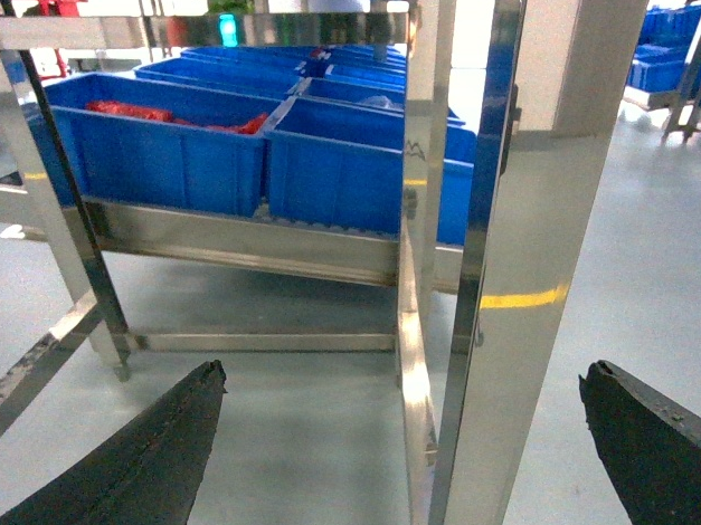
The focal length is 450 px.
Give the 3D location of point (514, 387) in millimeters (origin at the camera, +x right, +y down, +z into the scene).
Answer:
(78, 59, 208)

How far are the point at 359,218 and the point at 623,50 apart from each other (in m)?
0.77

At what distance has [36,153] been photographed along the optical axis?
26.73 inches

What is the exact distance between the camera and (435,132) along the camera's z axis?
634mm

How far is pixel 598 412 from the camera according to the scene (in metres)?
0.09

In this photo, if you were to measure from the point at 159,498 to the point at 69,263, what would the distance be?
0.83m

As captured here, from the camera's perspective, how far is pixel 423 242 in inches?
28.14

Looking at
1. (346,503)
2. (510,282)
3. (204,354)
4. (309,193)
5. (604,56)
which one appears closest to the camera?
(604,56)

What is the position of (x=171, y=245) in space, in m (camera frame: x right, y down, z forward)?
(-0.346, -0.033, 0.876)

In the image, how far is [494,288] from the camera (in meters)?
0.18

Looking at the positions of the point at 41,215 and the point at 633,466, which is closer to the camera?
the point at 633,466

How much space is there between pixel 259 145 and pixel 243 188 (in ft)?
0.31

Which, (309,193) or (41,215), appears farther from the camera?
(309,193)

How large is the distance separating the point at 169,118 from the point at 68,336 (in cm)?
59.3

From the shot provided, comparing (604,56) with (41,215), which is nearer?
(604,56)

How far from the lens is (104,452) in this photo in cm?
7.4

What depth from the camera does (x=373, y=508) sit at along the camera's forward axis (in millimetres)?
677

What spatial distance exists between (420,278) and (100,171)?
63.9 centimetres

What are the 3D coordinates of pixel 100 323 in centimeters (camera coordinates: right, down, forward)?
(-45.9, 11.2, 82.6)

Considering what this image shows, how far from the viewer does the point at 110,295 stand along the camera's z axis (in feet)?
2.80

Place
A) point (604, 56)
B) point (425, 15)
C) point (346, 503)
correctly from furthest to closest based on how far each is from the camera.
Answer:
point (346, 503)
point (425, 15)
point (604, 56)

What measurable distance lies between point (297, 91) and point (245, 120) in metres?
0.22

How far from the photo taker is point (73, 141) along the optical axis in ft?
2.73
